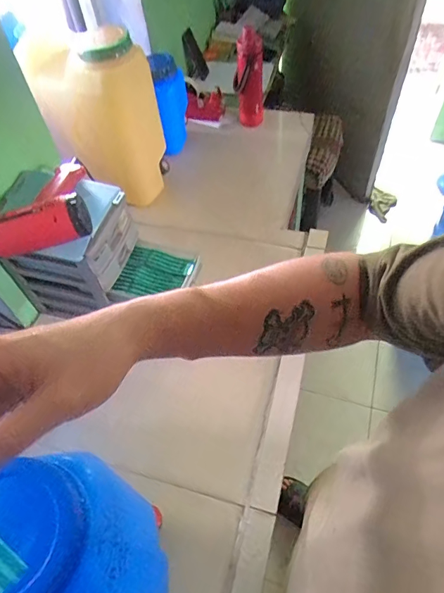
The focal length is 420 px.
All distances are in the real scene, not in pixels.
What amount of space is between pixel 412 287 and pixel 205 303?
0.150 meters

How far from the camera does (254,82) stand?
1138mm

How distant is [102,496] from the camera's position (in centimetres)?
40.9

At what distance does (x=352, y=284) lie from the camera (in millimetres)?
349

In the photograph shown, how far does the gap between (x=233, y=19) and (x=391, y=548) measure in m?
1.712

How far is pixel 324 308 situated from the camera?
0.345m

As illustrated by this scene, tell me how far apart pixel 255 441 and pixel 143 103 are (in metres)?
0.778

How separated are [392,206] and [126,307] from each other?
207.0cm

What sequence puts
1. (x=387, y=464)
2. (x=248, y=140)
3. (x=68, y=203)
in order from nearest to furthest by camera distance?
(x=387, y=464) < (x=68, y=203) < (x=248, y=140)

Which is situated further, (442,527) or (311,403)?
(311,403)

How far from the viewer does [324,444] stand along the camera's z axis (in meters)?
1.387

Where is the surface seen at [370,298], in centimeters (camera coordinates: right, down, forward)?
(12.5, 0.2, 35.2)

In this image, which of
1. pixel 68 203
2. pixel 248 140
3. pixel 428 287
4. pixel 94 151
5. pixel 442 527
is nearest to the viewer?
pixel 442 527

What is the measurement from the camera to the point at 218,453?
77.0 cm

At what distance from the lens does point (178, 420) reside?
0.764 metres

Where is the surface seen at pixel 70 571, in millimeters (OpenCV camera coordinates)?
(-126, 229, 350)

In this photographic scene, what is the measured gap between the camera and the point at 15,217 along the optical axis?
0.639 metres

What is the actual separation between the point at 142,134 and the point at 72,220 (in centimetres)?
45.4

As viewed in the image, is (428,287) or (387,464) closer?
(428,287)

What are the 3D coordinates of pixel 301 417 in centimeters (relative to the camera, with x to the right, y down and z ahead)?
(27.1, 41.1, 142.7)

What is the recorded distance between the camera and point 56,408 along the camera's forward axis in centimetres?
21.9

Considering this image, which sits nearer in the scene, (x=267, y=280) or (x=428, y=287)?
(x=428, y=287)
